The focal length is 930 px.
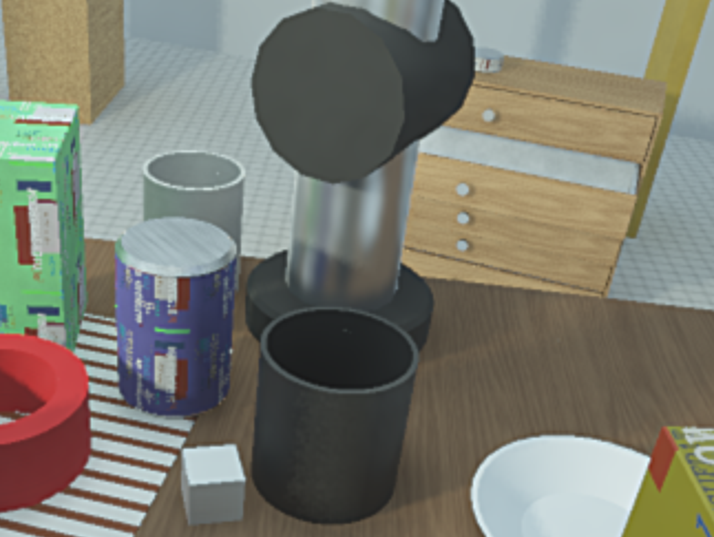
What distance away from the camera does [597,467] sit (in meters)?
0.570

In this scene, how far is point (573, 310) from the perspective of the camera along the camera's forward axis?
2.529 ft

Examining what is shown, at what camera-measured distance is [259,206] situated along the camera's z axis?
2.561 metres

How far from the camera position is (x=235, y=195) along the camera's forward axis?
68.0 cm

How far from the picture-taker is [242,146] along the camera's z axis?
2942 millimetres

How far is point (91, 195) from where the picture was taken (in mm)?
2506

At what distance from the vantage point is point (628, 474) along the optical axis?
566 millimetres

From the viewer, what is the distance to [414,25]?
0.572 m

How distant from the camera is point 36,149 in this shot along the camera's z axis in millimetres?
544
